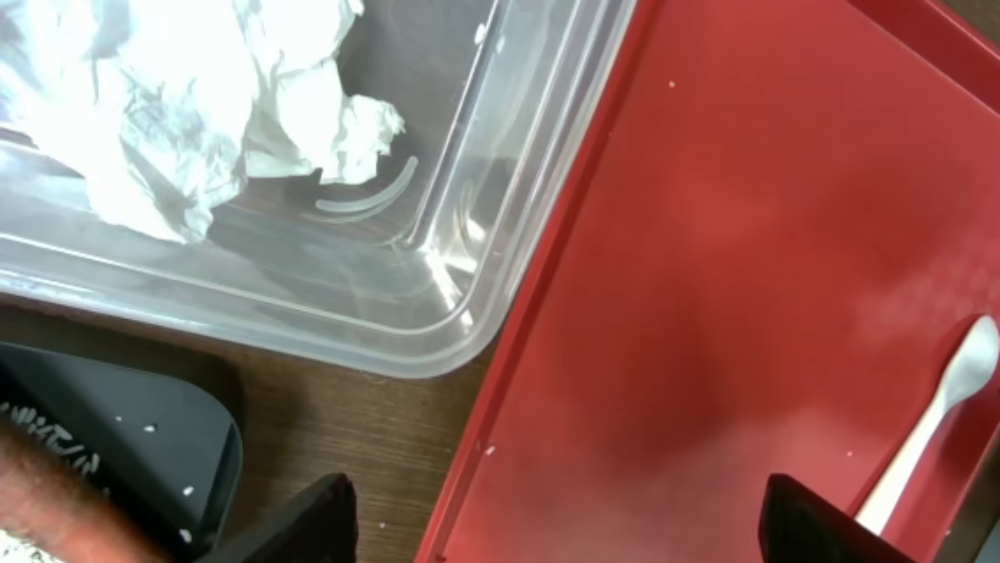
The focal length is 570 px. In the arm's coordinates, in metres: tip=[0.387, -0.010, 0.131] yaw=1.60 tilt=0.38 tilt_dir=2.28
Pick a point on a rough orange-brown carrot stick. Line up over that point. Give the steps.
Rough orange-brown carrot stick: pixel (57, 512)
Going straight down, the gripper lands at: (454, 312)
Offset right in the picture: about -0.133 m
Offset up in the picture: about -0.055 m
Picture right, in the arm's axes = (cos(yaw), sin(yaw)) = (cos(1.60), sin(1.60)) = (-0.029, 1.000)
Picture up, in the arm's axes = (-sin(yaw), cos(yaw)) = (-1.000, -0.029)
Move = offset right * picture right + offset up * picture up = -0.133 * (-0.029, 1.000) + (-0.055) * (-1.000, -0.029) = (0.059, -0.131) m
New position = tip + move = (0.387, -0.010) + (0.059, -0.131) = (0.446, -0.141) m
Length of the move = sqrt(0.059^2 + (-0.131)^2) = 0.144 m
Already lined up (within 0.02 m)? 0.144 >= 0.02, so no
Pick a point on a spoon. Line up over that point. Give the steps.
Spoon: pixel (971, 368)
Going straight down, the gripper lands at: (454, 312)
Offset right in the picture: about 0.288 m
Offset up in the picture: about -0.051 m
Picture right, in the arm's axes = (cos(yaw), sin(yaw)) = (cos(1.60), sin(1.60)) = (-0.029, 1.000)
Picture up, in the arm's axes = (-sin(yaw), cos(yaw)) = (-1.000, -0.029)
Move = offset right * picture right + offset up * picture up = 0.288 * (-0.029, 1.000) + (-0.051) * (-1.000, -0.029) = (0.043, 0.289) m
New position = tip + move = (0.387, -0.010) + (0.043, 0.289) = (0.430, 0.279) m
Length of the move = sqrt(0.043^2 + 0.289^2) = 0.292 m
Already lined up (within 0.02 m)? 0.292 >= 0.02, so no
